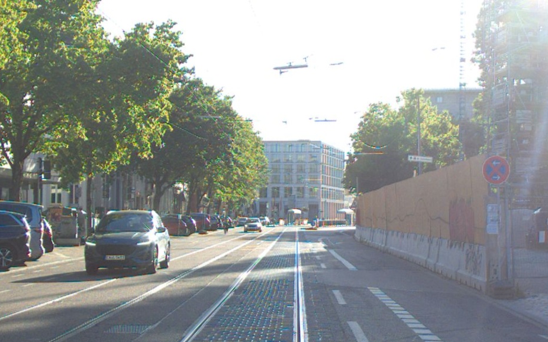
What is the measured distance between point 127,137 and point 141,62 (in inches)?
642

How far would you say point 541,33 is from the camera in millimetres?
62043

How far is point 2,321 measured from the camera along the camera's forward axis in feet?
44.6

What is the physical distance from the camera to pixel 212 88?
75188 mm

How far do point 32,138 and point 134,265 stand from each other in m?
11.4

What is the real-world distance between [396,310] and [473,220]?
7875 millimetres

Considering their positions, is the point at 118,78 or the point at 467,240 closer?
the point at 467,240

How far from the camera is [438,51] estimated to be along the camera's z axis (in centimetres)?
2794

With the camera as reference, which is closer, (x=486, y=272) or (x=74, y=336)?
(x=74, y=336)

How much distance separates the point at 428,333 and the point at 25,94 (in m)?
23.7

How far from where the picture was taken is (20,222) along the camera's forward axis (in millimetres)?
28711

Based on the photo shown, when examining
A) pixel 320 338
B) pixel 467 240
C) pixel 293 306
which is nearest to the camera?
pixel 320 338

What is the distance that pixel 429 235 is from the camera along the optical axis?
1238 inches

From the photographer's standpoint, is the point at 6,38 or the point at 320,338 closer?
the point at 320,338

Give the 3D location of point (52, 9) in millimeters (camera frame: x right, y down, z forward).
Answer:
(-7653, -5347, 33953)

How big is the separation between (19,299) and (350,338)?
26.0ft

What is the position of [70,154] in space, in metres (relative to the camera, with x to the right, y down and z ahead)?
(-8.70, -0.67, 41.62)

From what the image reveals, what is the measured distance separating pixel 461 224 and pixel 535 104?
36.5m

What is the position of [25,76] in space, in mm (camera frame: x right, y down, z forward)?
(-7986, -2894, 31420)

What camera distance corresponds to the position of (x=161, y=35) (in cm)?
3715

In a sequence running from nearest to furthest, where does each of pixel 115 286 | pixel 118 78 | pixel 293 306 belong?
1. pixel 293 306
2. pixel 115 286
3. pixel 118 78

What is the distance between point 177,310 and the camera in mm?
15304

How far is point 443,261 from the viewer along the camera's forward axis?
92.2 feet
